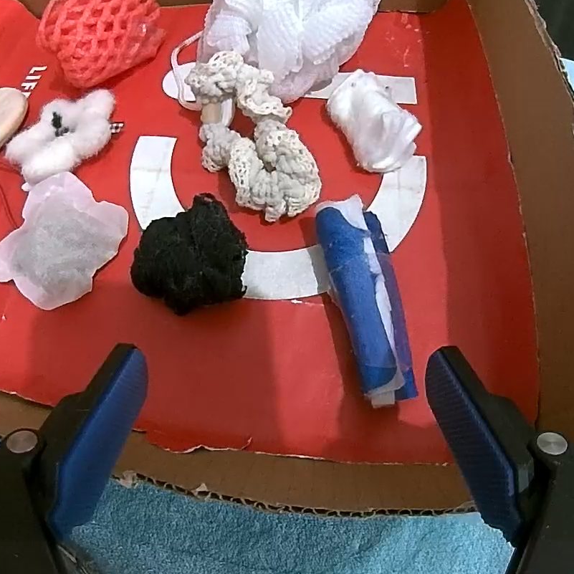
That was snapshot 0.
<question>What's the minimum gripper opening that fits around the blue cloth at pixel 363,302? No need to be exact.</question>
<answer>~22 mm</answer>
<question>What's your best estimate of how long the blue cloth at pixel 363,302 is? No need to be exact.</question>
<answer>~72 mm</answer>
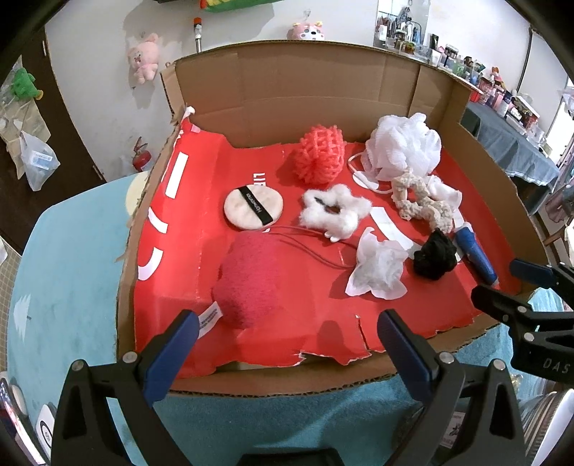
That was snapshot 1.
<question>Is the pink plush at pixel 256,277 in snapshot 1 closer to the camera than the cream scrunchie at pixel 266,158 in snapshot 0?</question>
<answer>Yep</answer>
